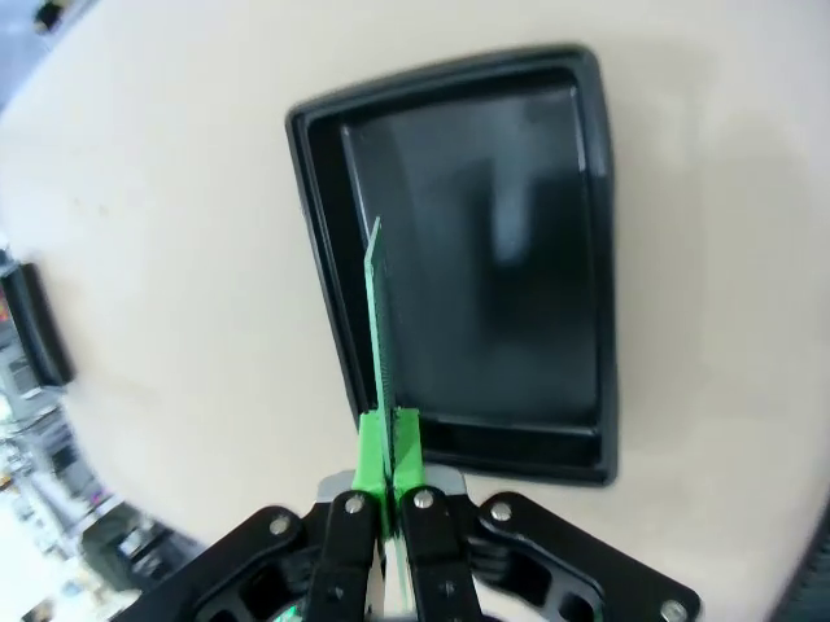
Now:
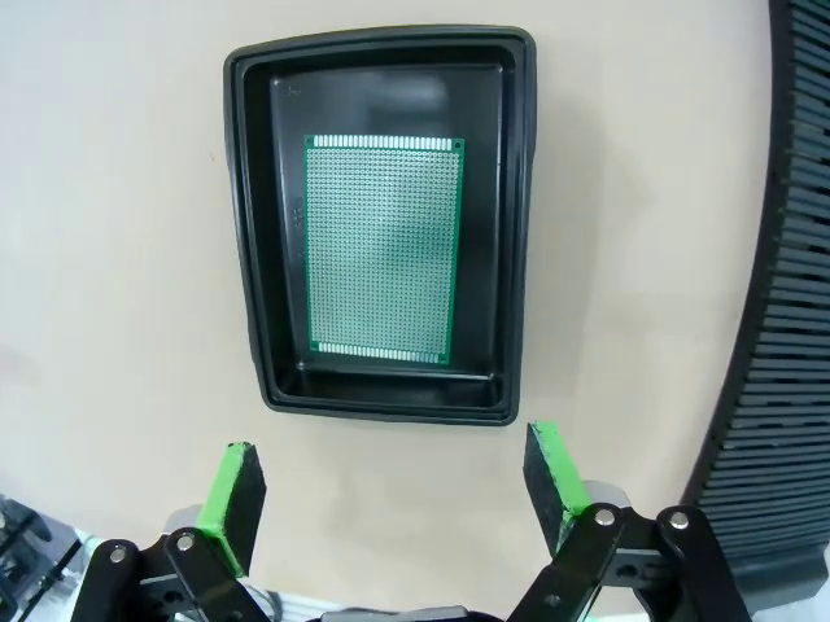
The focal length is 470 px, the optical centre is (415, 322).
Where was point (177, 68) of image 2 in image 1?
[254, 124]
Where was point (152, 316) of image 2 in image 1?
[261, 362]
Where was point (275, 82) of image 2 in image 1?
[345, 131]
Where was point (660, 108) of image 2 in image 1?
[763, 111]
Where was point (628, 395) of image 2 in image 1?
[747, 450]
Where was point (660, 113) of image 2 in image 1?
[764, 118]
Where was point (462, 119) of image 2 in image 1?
[541, 151]
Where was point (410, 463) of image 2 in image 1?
hidden
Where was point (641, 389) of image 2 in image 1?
[762, 442]
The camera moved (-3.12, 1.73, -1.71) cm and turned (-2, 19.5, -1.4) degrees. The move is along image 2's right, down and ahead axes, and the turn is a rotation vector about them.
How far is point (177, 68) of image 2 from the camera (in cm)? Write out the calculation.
Same point in image 1: (254, 124)
Lens distortion: too large to triangulate
Estimated depth ≈ 21.0 cm
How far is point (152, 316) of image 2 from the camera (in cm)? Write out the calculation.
Same point in image 1: (261, 362)
Lens distortion: too large to triangulate
Estimated depth ≈ 27.2 cm
